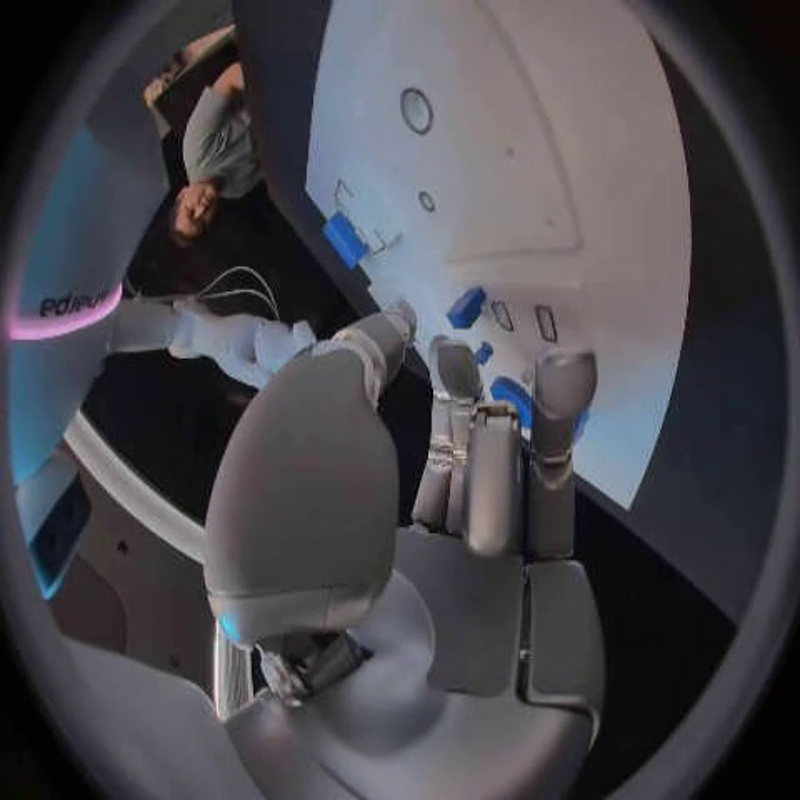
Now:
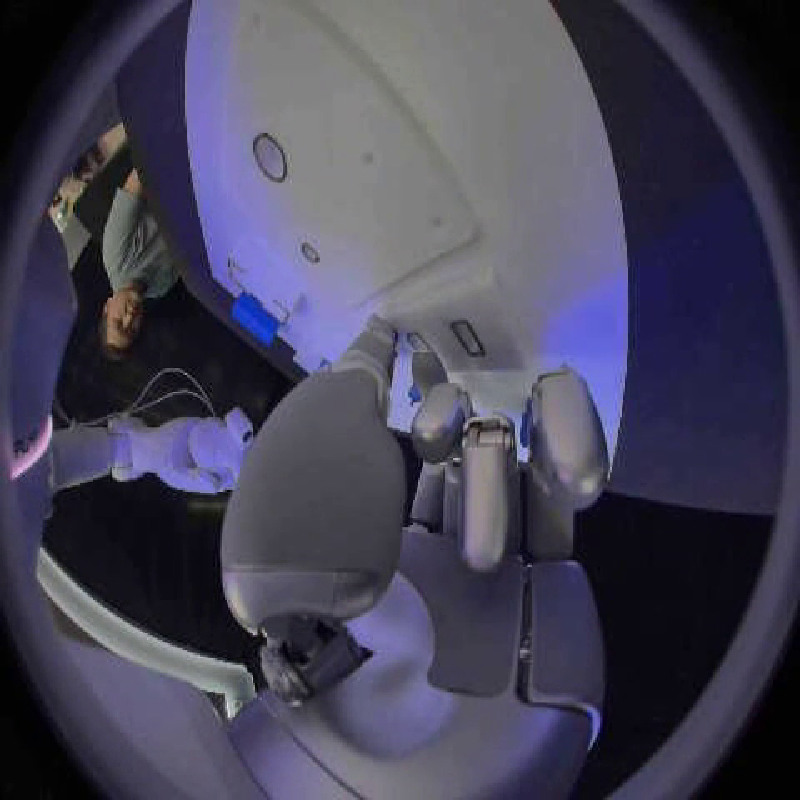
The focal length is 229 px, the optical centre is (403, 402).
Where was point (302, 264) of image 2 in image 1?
[415, 208]
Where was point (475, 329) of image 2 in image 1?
[555, 319]
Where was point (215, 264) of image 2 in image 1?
[315, 180]
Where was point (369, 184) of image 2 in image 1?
[501, 171]
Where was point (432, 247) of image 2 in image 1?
[539, 240]
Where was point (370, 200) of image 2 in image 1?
[499, 184]
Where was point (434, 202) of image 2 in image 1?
[550, 208]
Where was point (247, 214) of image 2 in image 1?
[371, 147]
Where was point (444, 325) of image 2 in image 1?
[529, 306]
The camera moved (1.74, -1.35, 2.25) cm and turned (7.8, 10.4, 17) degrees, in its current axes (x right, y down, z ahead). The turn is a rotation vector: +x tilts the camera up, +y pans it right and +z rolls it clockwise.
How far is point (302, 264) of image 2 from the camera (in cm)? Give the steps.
Same point in image 1: (415, 208)
Lens distortion: too large to triangulate
Estimated depth ≈ 13.0 cm
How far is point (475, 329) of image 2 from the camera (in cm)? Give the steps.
Same point in image 1: (555, 319)
Lens distortion: too large to triangulate
Estimated depth ≈ 10.8 cm
